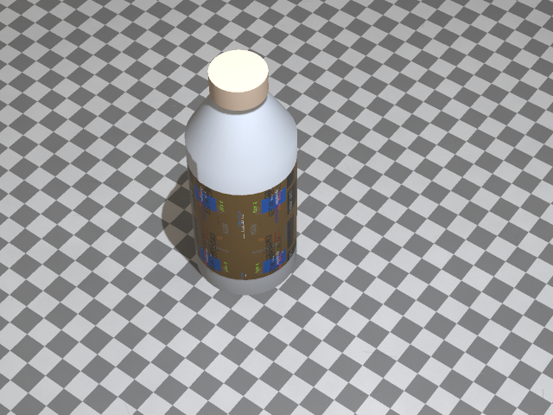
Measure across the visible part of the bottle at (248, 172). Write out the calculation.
Physical span: about 5.8 cm
Edges: (187, 172), (296, 172)
Span in the image = 296 - 187 = 109 px
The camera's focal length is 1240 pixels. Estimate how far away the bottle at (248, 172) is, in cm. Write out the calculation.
Distance from the camera = focal length * physical span / span in the image = 1240 * 5.8 / 109 = 66.0 cm
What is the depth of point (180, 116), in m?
0.802
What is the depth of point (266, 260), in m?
0.690
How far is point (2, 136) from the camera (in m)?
0.792
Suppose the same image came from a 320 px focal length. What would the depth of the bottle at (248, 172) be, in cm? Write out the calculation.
Distance from the camera = focal length * physical span / span in the image = 320 * 5.8 / 109 = 17.0 cm
